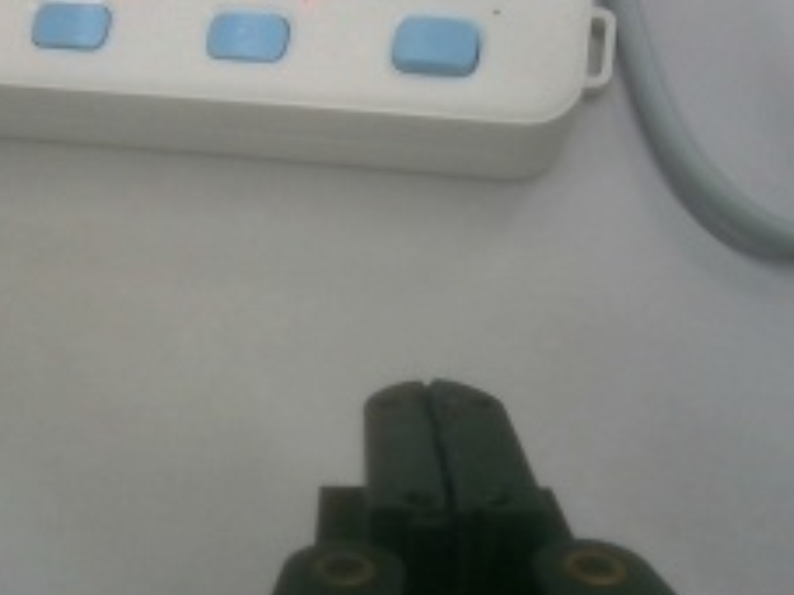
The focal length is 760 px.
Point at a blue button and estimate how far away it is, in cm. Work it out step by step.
Pixel: (435, 47)
Edges: (393, 47), (477, 47)
Size in pixels = 477 − 393 = 84 px
Actual size ≈ 1.8 cm
Depth = focal length × actual size ÷ size in pixels = 760 × 1.8 ÷ 84 = 16.3 cm
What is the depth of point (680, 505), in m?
0.17
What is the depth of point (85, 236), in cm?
19.6
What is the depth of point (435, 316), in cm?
18.4
